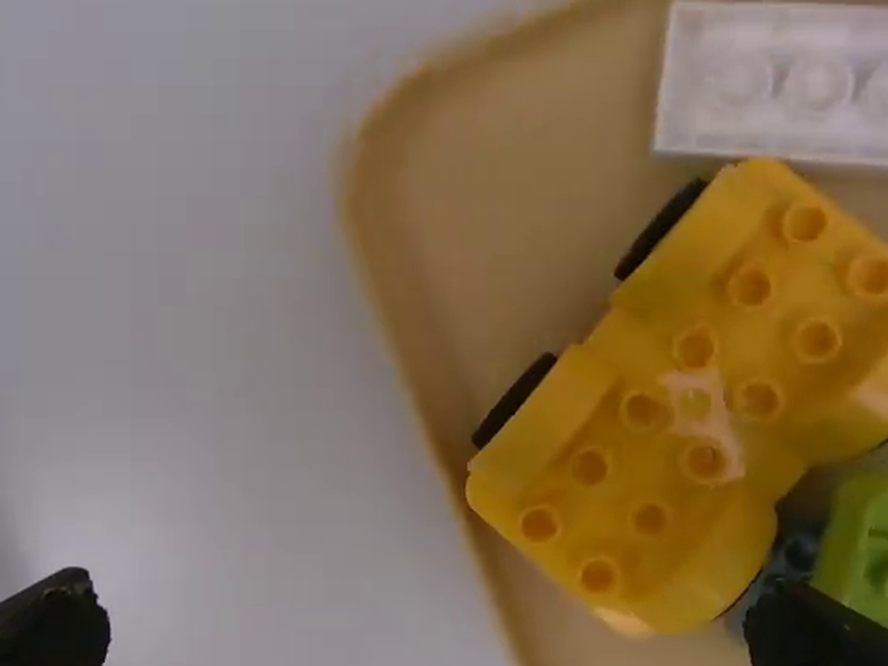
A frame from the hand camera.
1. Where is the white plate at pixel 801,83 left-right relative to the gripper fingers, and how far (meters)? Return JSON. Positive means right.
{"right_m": 0.083}
